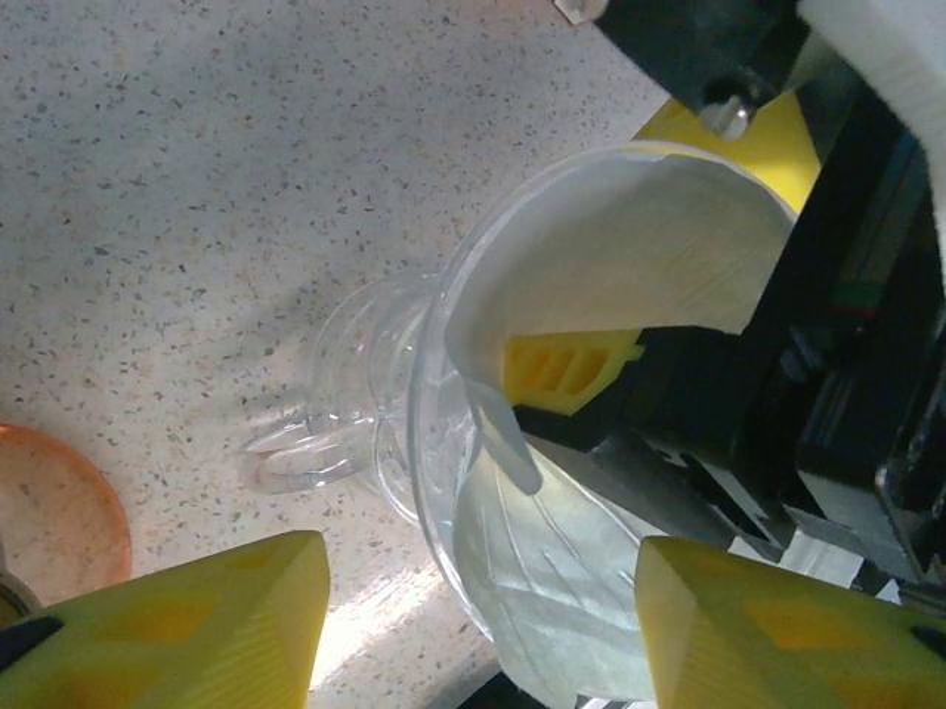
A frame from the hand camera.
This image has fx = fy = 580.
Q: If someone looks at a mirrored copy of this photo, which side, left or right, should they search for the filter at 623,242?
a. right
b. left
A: b
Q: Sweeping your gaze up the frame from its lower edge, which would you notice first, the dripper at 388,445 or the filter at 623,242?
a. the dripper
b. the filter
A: a
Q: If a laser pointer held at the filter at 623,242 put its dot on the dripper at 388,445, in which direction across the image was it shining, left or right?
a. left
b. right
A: a
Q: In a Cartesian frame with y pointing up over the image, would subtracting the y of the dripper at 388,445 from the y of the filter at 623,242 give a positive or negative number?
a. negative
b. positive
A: b
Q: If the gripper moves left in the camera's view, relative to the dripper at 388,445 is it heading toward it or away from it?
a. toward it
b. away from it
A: a
